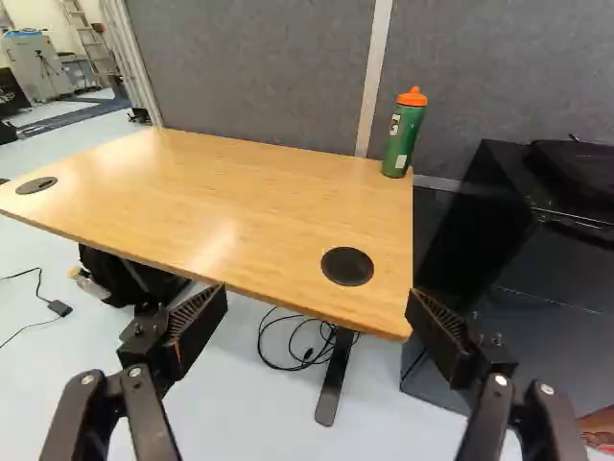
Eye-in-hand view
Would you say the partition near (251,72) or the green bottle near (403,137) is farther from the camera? The partition.
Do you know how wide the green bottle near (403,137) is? 2.9 in.
